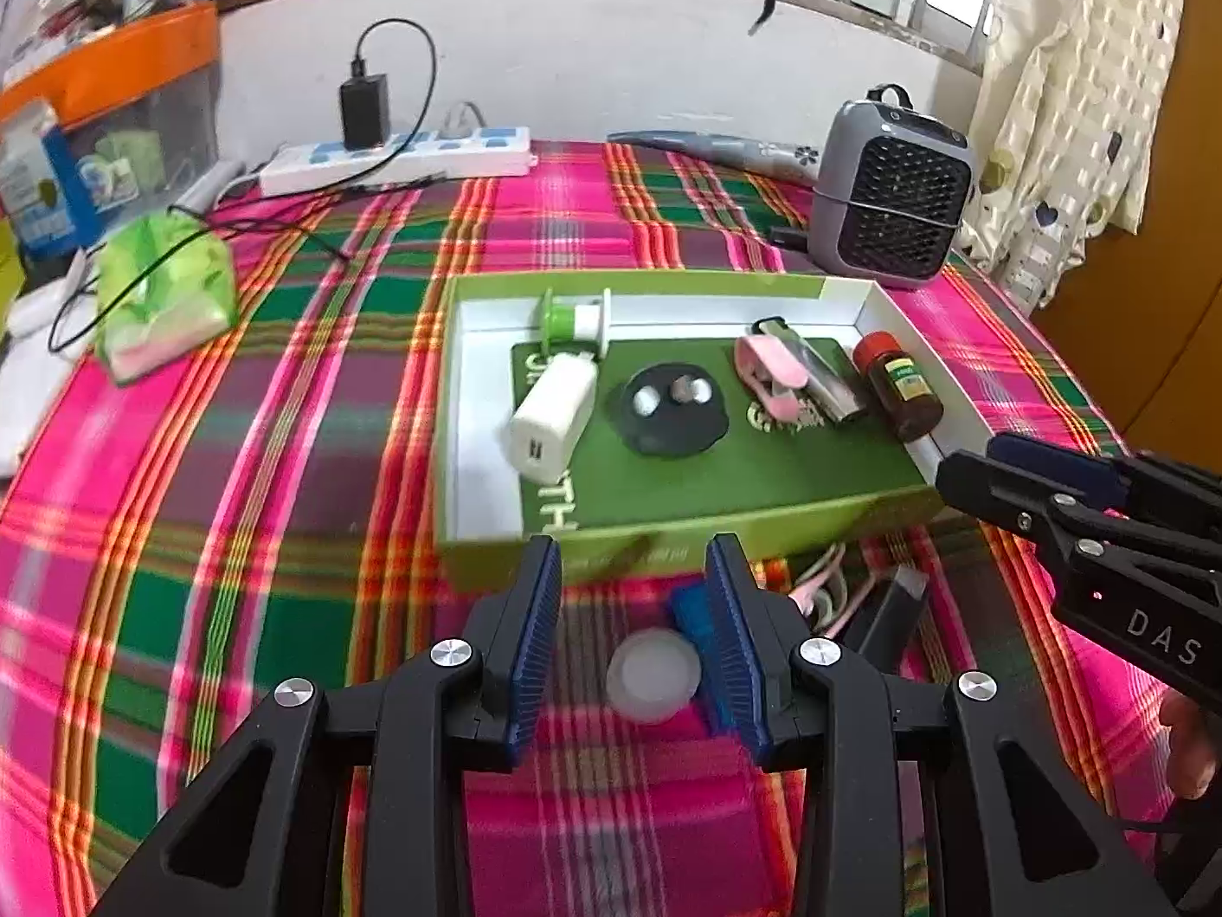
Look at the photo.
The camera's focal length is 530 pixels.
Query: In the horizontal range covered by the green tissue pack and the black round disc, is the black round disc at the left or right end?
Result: right
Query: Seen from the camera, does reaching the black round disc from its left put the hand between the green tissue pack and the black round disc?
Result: yes
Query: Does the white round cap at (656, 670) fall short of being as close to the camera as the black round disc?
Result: no
